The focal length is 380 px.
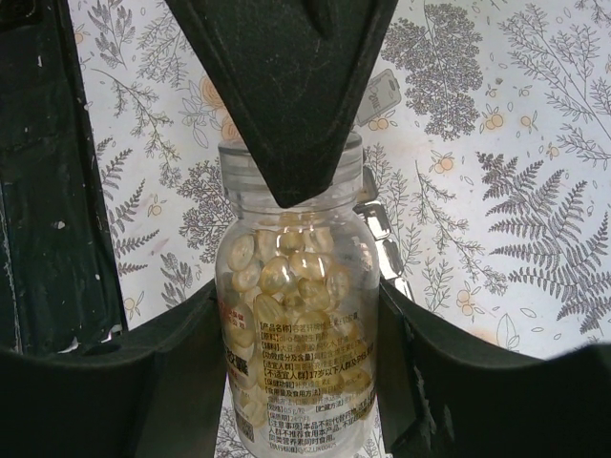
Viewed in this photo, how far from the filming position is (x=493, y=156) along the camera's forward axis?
0.302 metres

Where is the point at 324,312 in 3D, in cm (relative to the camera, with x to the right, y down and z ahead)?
(0.5, 2.1, 9.7)

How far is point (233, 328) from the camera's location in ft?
0.340

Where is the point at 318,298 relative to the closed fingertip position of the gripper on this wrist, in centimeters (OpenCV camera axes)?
(0.5, -0.2, -5.3)

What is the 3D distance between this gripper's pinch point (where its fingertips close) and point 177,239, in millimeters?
167

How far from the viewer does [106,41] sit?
0.320m

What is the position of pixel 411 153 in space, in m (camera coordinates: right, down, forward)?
(0.085, -0.065, 0.302)

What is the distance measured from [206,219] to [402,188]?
15.5 cm

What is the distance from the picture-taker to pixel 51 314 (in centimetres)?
27.5

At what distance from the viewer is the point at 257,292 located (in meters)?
0.097

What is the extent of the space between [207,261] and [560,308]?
0.876 feet

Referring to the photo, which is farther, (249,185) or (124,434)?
(249,185)

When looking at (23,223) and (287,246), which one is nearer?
(287,246)

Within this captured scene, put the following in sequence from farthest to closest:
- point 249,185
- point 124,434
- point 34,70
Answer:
point 34,70 > point 249,185 > point 124,434

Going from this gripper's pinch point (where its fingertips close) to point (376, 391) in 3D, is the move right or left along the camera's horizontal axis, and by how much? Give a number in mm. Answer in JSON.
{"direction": "right", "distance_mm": 25}

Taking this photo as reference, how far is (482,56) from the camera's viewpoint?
1.053 ft

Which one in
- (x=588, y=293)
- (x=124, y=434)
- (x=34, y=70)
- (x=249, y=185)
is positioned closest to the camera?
(x=124, y=434)

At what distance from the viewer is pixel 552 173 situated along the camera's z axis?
300mm

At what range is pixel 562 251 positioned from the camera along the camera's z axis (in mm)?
287

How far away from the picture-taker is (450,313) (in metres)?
0.276

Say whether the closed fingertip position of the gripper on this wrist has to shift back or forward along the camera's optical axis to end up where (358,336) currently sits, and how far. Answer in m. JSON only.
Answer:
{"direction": "back", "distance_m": 0.045}

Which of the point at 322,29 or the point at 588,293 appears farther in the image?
the point at 588,293

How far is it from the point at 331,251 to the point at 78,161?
0.283 meters

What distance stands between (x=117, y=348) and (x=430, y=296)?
0.796 feet

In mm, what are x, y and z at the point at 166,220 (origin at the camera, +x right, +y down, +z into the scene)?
(-107, -9, 288)

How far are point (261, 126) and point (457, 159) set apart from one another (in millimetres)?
263

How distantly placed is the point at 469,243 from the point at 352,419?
0.216 m
